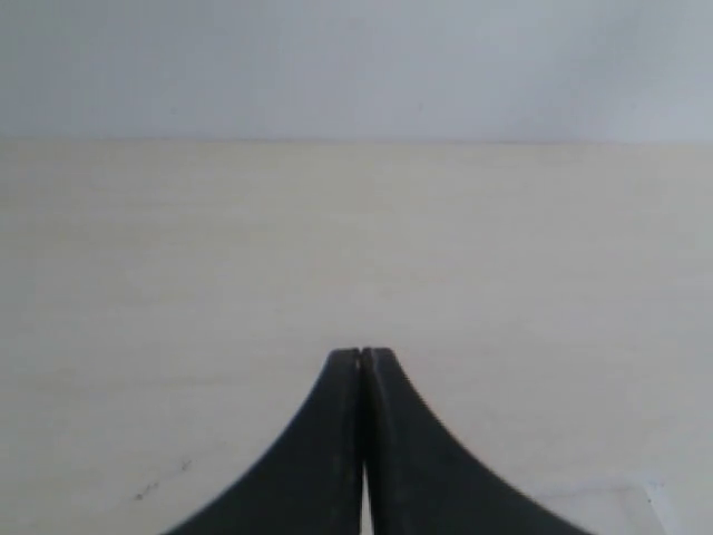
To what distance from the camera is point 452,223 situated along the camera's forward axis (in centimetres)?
55.1

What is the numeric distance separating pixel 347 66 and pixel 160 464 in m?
0.401

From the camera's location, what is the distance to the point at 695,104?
64.7cm

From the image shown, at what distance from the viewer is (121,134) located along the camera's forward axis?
0.586 metres

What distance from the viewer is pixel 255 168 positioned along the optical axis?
587mm

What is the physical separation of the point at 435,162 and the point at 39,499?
0.479m

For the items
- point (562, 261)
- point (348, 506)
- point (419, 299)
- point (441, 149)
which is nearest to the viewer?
point (348, 506)

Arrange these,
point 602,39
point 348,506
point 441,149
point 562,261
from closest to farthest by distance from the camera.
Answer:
point 348,506 < point 562,261 < point 602,39 < point 441,149

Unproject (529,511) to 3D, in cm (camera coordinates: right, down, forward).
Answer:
(2.0, 3.0, 6.2)

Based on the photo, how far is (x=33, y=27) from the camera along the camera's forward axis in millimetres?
490

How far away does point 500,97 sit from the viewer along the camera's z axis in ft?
2.005

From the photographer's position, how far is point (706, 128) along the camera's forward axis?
2.222ft

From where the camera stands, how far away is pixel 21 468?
33.4cm

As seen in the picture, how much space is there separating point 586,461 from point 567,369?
0.075m

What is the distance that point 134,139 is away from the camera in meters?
0.593

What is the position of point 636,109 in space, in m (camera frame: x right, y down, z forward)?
(0.329, -0.155, 0.646)

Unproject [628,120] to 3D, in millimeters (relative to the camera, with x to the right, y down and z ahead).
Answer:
(325, -144, 655)

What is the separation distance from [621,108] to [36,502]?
0.664 metres

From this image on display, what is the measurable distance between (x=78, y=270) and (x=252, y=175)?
0.194 metres

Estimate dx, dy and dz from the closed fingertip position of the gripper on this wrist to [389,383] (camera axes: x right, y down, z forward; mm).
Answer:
(5, -7, -22)

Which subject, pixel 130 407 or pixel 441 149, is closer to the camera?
pixel 130 407

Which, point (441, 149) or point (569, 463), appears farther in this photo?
point (441, 149)

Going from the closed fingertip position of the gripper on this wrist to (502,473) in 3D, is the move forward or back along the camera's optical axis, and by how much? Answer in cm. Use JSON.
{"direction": "forward", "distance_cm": 24.2}

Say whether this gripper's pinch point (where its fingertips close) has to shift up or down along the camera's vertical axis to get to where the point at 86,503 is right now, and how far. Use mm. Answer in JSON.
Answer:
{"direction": "down", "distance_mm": 121}

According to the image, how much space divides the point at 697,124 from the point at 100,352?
2.274ft

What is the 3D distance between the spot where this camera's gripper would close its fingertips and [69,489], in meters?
0.293

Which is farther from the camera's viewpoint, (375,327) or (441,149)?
(441,149)
